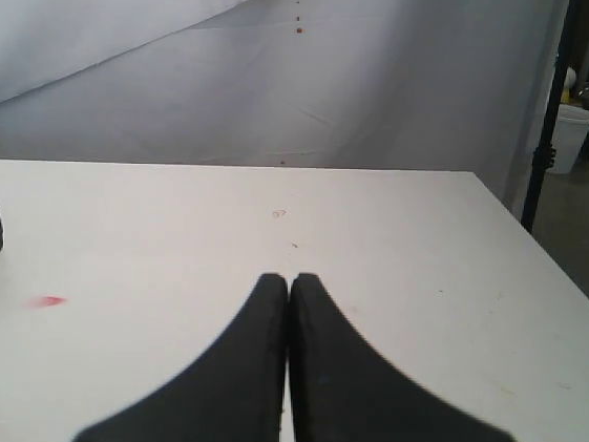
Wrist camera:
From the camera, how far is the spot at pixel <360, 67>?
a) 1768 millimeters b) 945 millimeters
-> b)
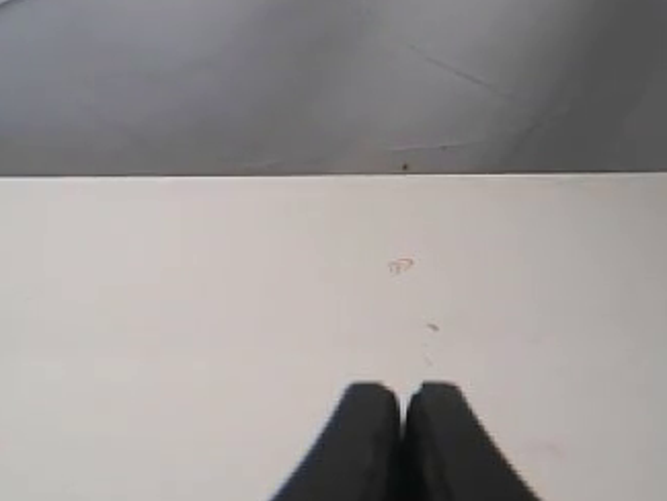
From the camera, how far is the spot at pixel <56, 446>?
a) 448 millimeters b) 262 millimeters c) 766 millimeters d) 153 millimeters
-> a)
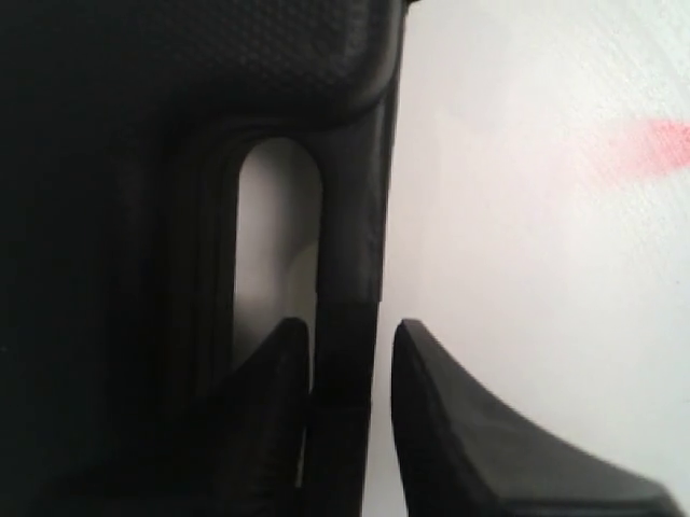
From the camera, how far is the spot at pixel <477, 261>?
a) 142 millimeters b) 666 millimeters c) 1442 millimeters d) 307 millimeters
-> a)
